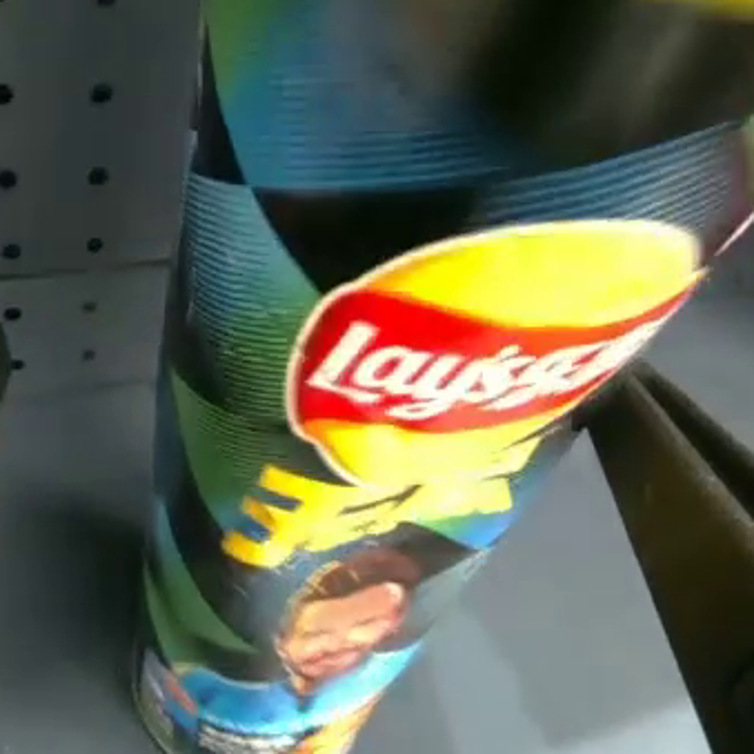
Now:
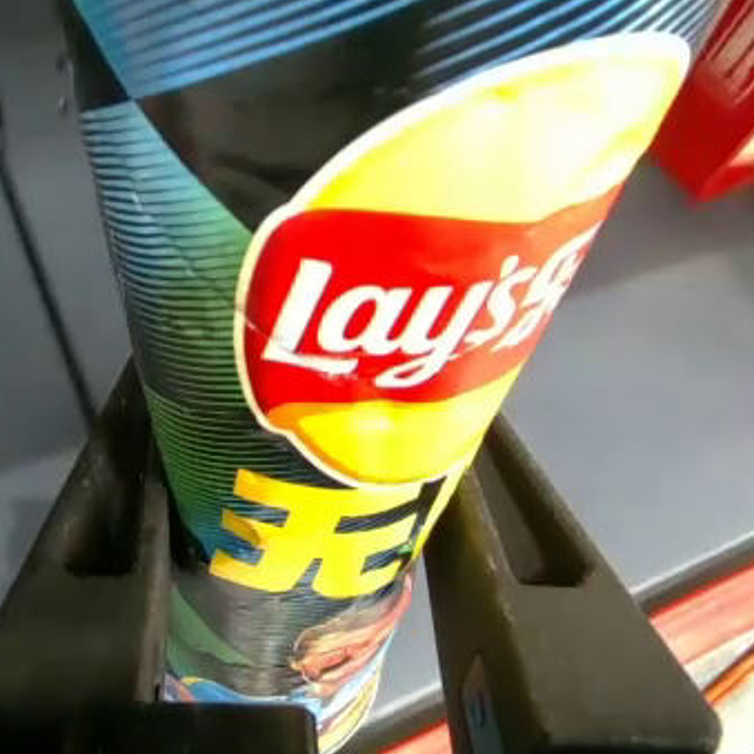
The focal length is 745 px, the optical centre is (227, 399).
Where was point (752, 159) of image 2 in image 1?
out of view
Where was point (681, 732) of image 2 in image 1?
on the gripper
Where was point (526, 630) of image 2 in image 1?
on the gripper
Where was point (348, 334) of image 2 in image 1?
moved
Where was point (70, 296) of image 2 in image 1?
hidden
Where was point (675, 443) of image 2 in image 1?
out of view
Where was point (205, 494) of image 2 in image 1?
on the gripper
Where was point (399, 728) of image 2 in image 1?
out of view
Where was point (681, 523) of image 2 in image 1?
out of view
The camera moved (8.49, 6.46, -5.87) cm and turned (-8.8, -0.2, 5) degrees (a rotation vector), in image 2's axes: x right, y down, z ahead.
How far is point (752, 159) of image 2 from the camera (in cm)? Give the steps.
Same point in image 1: out of view, so can't triangulate
Depth by eye: about 36.2 cm
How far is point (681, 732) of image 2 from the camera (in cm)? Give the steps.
Same point in image 1: it moves with the camera, so can't triangulate
Depth by eye: about 6.7 cm
